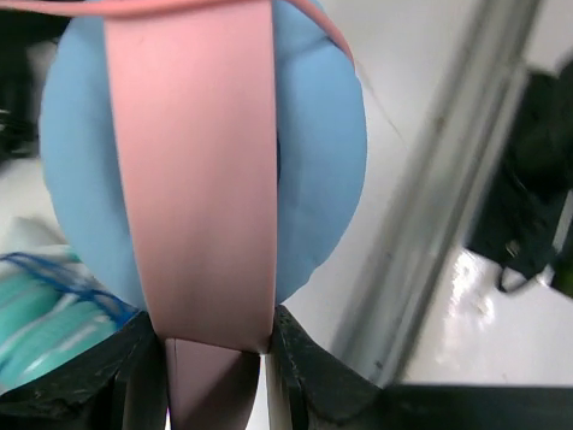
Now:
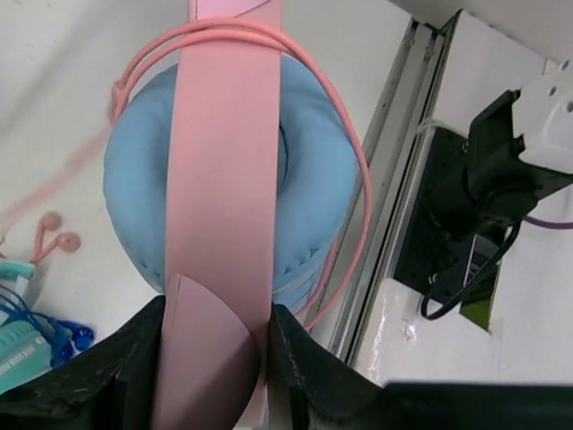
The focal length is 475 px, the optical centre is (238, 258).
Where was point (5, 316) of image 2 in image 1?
[73, 297]
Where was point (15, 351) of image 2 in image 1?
[79, 328]
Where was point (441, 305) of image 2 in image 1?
[521, 276]
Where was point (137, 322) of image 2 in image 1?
on the gripper
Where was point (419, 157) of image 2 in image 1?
[505, 107]
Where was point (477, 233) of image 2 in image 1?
[572, 193]
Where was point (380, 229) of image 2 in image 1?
[456, 193]
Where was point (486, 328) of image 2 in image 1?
out of view
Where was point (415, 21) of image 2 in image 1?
out of view
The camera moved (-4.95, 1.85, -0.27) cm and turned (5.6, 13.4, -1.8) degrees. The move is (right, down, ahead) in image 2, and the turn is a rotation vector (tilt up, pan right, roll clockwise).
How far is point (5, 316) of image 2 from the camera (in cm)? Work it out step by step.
Match in image 1: (73, 297)
Lens distortion: small
With the camera's turn undone = (73, 297) rotated by (-5.6, -13.4, 1.8) degrees = (-71, 344)
Disparity in x = -71 − 5 = -76 px
Pixels from centre = -71 − 238 = -309 px
Depth = (focal length × move right − pixels from centre × move ahead) ÷ disparity = (475 × (-4.95) − (-309) × (-0.27)) ÷ (-76) = (-2351.25 − 83.43) ÷ (-76) = -2434.68 ÷ (-76) = 32.0 cm
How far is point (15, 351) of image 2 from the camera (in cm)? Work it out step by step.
Match in image 1: (79, 328)
Lens distortion: small
With the camera's turn undone = (79, 328) rotated by (-5.6, -13.4, 1.8) degrees = (-66, 380)
Disparity in x = -66 − 15 = -81 px
Pixels from centre = -66 − 238 = -304 px
Depth = (focal length × move right − pixels from centre × move ahead) ÷ disparity = (475 × (-4.95) − (-304) × (-0.27)) ÷ (-81) = (-2351.25 − 82.08) ÷ (-81) = -2433.33 ÷ (-81) = 30.0 cm
